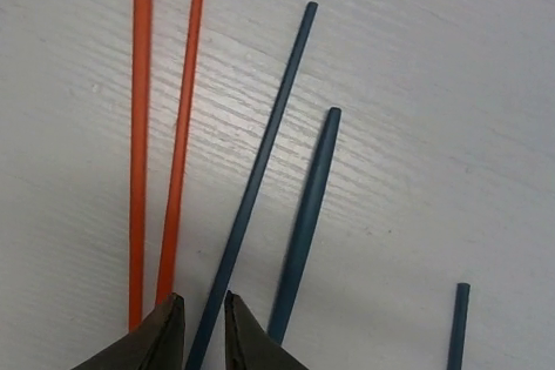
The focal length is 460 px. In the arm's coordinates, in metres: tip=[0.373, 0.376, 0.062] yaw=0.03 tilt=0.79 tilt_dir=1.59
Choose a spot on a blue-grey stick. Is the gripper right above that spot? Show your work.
Blue-grey stick: at (201, 342)
Where the gripper would land: (207, 283)
Gap right in the picture: about -0.003 m
Gap up in the picture: about -0.026 m
Picture right, in the arm's axes = (cos(yaw), sin(yaw)) = (cos(0.03), sin(0.03)) = (1.000, 0.030)
Picture up, in the arm's axes = (-sin(yaw), cos(yaw)) = (-0.030, 1.000)
Move = gap right * picture right + gap up * picture up = -0.003 * (1.000, 0.030) + (-0.026) * (-0.030, 1.000) = (-0.002, -0.026) m
Goal = tip + move = (0.373, 0.376) + (-0.002, -0.026) = (0.371, 0.350) m
Distance to move = sqrt((-0.002)^2 + (-0.026)^2) = 0.026 m
Lined up (within 0.02 m)? 0.026 >= 0.02, so no
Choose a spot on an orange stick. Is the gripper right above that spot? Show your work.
Orange stick: at (167, 268)
Where the gripper would land: (207, 283)
Gap right in the picture: about -0.017 m
Gap up in the picture: about 0.007 m
Picture right, in the arm's axes = (cos(yaw), sin(yaw)) = (cos(0.03), sin(0.03)) = (1.000, 0.030)
Picture up, in the arm's axes = (-sin(yaw), cos(yaw)) = (-0.030, 1.000)
Move = gap right * picture right + gap up * picture up = -0.017 * (1.000, 0.030) + 0.007 * (-0.030, 1.000) = (-0.017, 0.006) m
Goal = tip + move = (0.373, 0.376) + (-0.017, 0.006) = (0.356, 0.382) m
Distance to move = sqrt((-0.017)^2 + 0.006^2) = 0.018 m
Lined up (within 0.02 m)? 0.018 < 0.02, so yes
